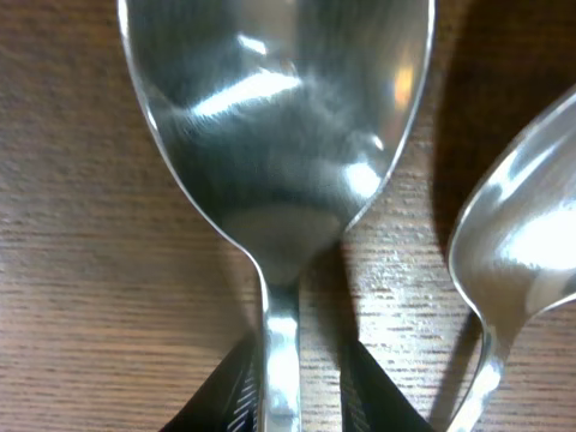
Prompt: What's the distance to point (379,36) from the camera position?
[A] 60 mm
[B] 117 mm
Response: A

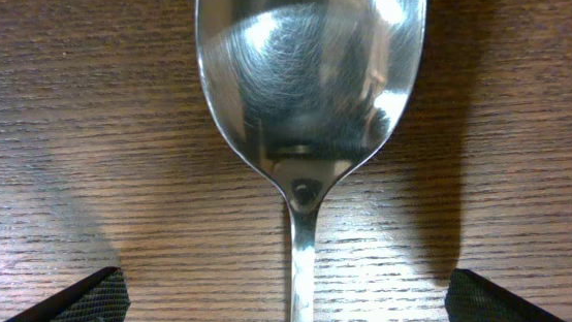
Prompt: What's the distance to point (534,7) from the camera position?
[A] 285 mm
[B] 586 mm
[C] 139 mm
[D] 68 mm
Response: D

